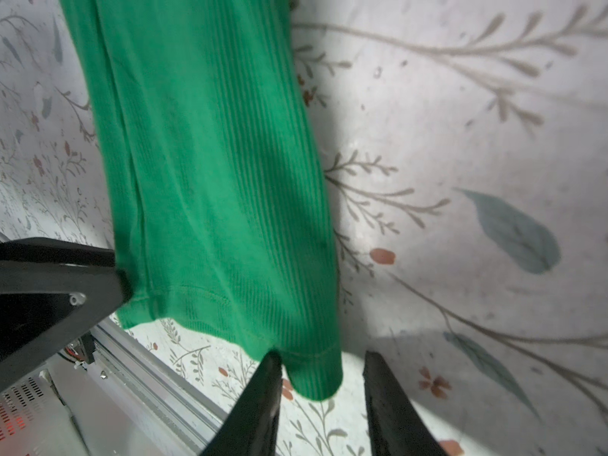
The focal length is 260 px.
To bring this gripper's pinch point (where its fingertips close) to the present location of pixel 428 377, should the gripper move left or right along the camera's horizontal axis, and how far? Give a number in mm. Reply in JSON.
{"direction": "right", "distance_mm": 36}

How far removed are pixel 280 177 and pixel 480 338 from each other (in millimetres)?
75

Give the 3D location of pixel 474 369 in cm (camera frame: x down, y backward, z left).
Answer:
(4.1, -7.5, -5.3)

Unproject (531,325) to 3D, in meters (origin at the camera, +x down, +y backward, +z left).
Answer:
(0.024, -0.063, -0.060)

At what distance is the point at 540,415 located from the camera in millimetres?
68

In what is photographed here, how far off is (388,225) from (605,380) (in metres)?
0.063

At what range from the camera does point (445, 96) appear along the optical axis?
6.0cm

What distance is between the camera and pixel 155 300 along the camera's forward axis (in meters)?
0.134

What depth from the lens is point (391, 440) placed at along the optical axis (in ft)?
0.200

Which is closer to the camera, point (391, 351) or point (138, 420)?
point (391, 351)

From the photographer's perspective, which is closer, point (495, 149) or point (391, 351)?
point (495, 149)

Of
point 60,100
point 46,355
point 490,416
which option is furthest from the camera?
point 60,100

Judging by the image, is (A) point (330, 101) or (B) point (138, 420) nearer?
(A) point (330, 101)

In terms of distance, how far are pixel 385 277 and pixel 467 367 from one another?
3.5 cm

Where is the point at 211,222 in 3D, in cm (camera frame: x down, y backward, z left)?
(-0.2, -10.1, 3.5)

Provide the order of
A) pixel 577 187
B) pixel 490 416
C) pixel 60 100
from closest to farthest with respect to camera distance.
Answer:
pixel 577 187 < pixel 490 416 < pixel 60 100

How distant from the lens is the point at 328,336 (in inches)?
3.48

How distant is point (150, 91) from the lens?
0.102 meters

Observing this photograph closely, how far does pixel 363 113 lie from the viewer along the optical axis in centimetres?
7.2

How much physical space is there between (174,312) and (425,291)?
4.68 inches

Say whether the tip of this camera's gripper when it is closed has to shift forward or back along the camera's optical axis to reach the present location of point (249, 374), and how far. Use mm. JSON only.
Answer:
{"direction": "forward", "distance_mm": 54}

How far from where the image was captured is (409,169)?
0.069 metres

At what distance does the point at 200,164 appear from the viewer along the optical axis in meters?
0.096

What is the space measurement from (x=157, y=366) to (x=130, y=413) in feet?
0.495

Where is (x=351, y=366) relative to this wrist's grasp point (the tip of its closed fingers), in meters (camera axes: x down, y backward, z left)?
(0.004, -0.008, -0.013)

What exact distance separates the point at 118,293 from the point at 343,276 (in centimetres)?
11.2

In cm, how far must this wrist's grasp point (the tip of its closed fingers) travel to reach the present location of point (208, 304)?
5.9
